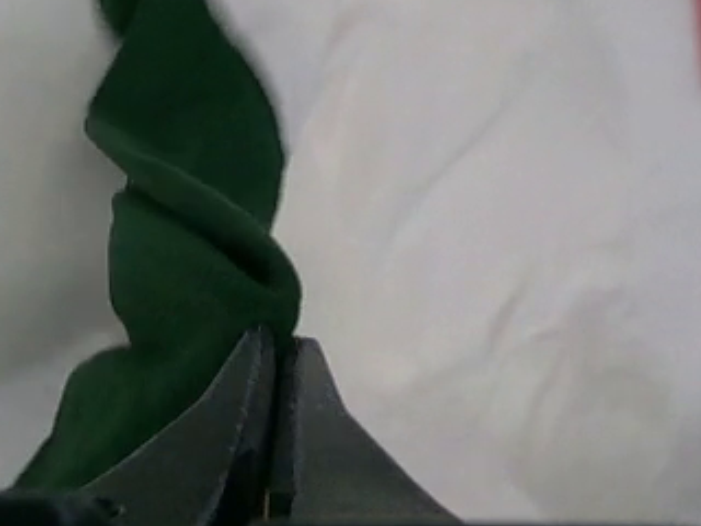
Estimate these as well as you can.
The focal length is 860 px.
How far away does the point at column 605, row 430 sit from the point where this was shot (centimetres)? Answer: It's roughly 63.8 cm from the lens.
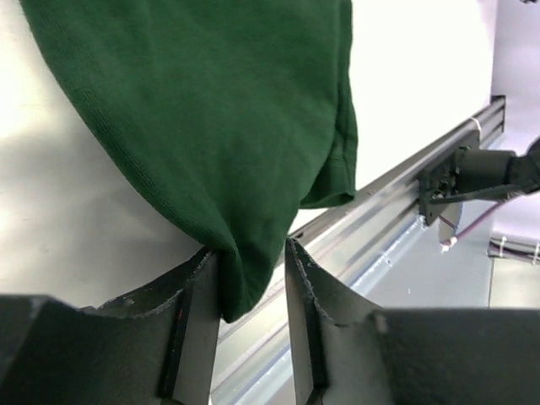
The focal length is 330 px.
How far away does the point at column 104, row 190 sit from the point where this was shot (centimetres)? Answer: It's roughly 13.6 cm from the lens.
